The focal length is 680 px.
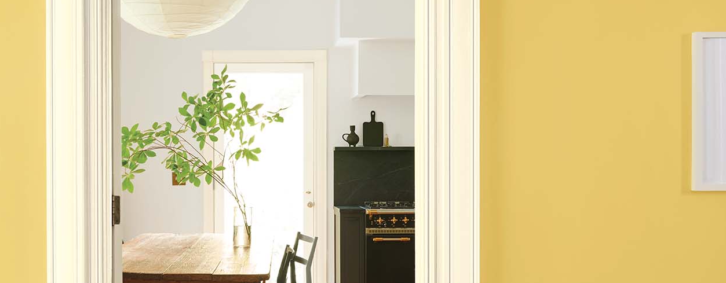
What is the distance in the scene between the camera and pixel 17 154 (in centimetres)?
158

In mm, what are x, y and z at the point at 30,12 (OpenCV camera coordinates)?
(-837, -329, 1602)

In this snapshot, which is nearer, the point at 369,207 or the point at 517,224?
the point at 517,224

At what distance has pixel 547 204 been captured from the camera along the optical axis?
5.96 feet

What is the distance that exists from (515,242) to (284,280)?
1541 millimetres

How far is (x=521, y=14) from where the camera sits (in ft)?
5.97

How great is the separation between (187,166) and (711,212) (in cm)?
265

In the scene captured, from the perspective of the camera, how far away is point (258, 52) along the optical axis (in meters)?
5.50

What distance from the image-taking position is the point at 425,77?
5.85 feet

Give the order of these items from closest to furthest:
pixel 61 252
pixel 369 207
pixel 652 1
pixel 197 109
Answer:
pixel 61 252 < pixel 652 1 < pixel 197 109 < pixel 369 207

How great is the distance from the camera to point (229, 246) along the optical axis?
3.63 m

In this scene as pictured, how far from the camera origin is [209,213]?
5.43m

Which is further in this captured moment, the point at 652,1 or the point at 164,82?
the point at 164,82

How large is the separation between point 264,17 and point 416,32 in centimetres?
389

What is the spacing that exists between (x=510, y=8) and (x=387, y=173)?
374cm

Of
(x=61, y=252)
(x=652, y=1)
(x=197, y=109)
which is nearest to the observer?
(x=61, y=252)

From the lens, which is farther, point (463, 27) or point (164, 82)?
point (164, 82)

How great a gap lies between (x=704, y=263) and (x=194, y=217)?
4.18 m

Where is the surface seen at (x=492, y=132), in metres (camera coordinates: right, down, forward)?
(0.31, -0.02, 1.80)

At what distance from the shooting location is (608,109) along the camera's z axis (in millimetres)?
1853

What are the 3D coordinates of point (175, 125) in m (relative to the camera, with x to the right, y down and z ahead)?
(-1.54, -0.14, 5.38)

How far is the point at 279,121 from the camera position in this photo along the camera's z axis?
13.8 feet

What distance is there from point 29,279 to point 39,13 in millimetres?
676
